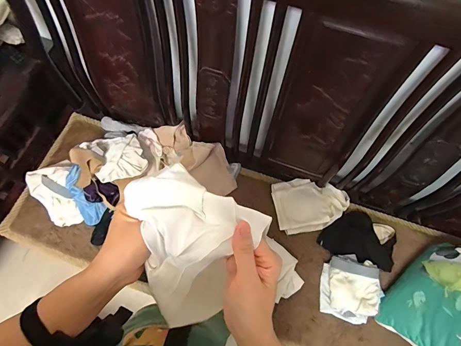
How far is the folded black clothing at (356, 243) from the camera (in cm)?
93.8
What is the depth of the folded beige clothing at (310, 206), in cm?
98.1
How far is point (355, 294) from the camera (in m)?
0.855
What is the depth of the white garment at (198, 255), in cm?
33.8
